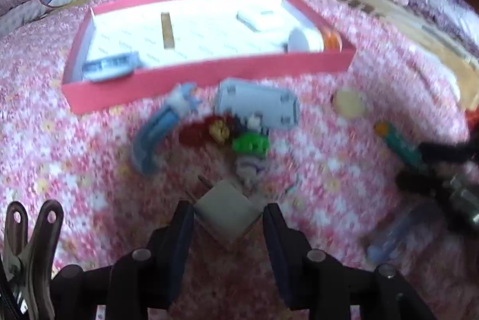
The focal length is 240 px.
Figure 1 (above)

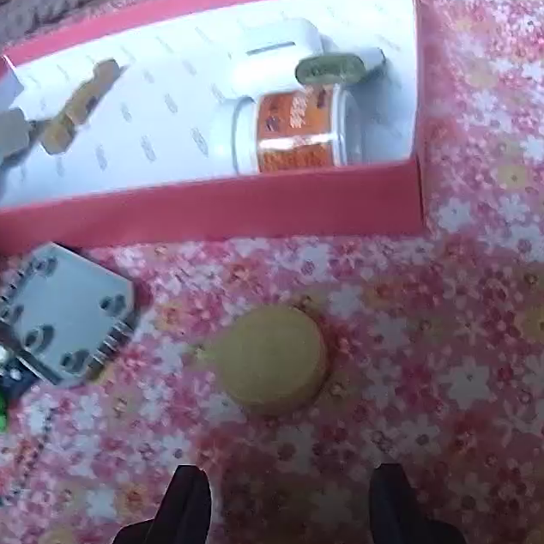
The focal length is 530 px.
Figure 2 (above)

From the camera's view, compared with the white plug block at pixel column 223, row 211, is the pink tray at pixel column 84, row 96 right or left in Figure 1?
left
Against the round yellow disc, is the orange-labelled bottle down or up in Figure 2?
up
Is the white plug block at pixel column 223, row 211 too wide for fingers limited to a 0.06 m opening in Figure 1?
No.
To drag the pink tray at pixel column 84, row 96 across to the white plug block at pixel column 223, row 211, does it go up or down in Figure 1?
down
